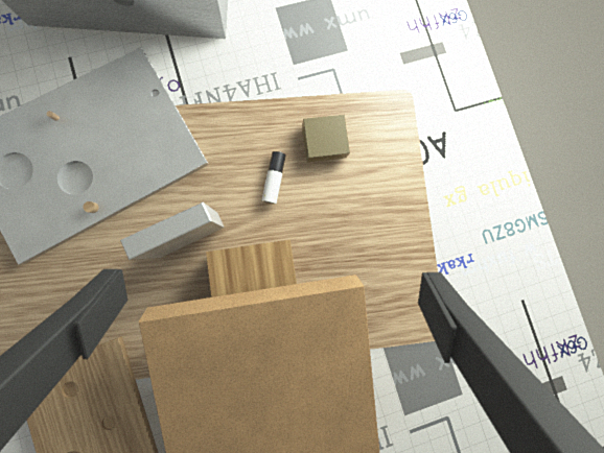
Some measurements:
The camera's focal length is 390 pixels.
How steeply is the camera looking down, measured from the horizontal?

84 degrees.

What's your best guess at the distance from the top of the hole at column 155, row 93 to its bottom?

0.4 cm.

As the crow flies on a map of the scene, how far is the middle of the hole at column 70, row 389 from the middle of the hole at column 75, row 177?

19.0 cm.

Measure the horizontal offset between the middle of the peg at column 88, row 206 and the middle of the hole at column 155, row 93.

12.4 cm.

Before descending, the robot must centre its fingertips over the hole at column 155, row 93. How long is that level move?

20.0 cm.

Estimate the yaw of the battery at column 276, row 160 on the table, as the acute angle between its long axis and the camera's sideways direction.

79 degrees.

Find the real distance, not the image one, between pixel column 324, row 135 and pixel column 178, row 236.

17.0 cm.

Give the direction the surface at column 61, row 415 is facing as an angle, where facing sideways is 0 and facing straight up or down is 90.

90 degrees.

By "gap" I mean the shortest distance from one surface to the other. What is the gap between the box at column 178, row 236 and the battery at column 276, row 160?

4.4 cm.

